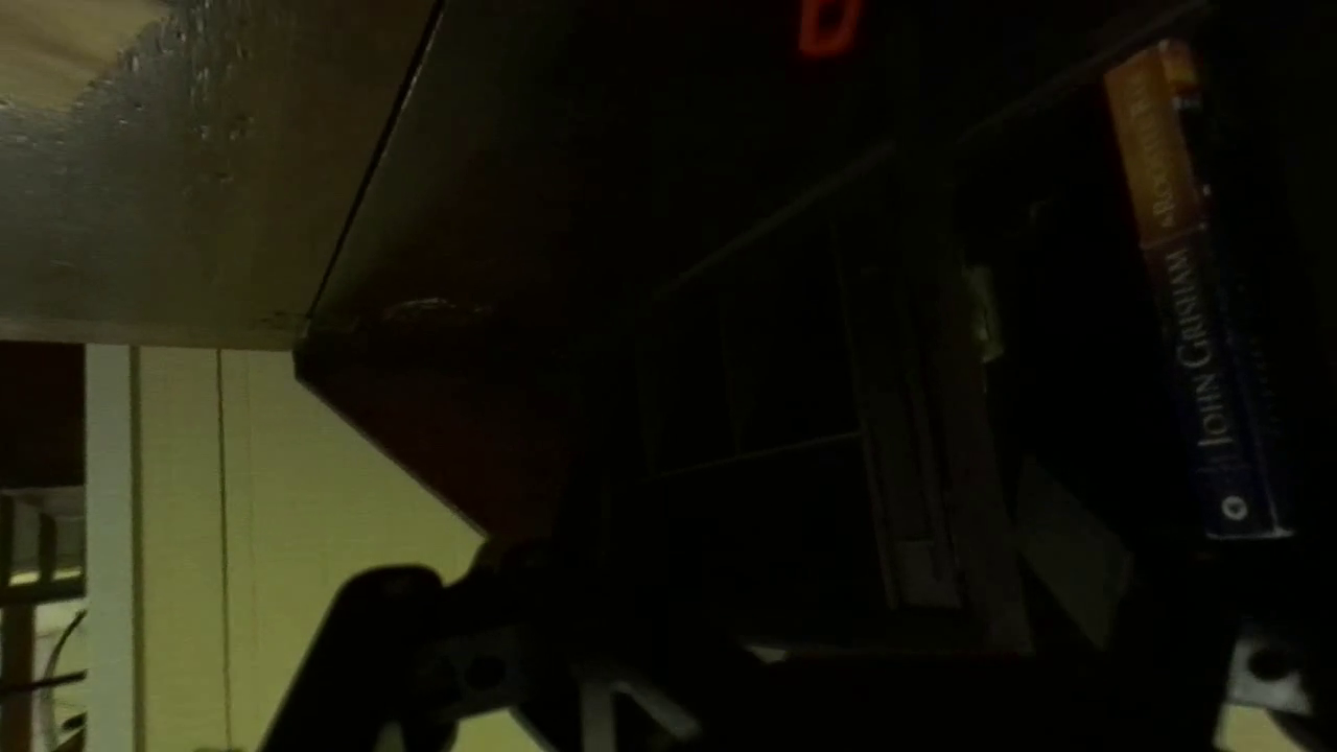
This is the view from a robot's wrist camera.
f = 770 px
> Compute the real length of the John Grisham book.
185 millimetres.
